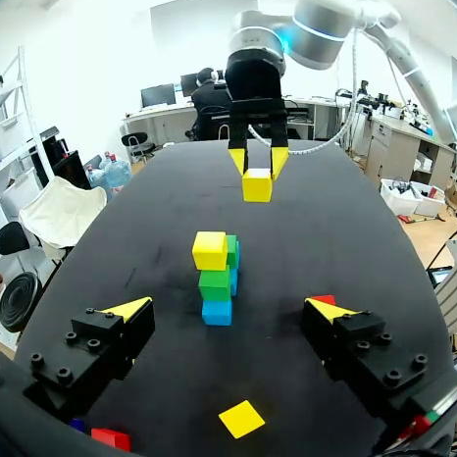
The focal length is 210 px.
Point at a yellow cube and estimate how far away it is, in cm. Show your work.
Location: (210, 243)
Edges: (209, 231), (209, 270)
Apparent size = 270 - 231 = 39 px
Physical size: about 4.0 cm
Depth = focal length * physical size / apparent size = 210 * 4.0 / 39 = 21.5 cm
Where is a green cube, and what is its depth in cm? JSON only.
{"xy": [214, 284], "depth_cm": 20.6}
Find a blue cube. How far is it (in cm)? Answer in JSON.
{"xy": [216, 312], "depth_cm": 21.0}
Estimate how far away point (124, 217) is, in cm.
41.7
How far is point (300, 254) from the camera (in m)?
0.302
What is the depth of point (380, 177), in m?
1.535
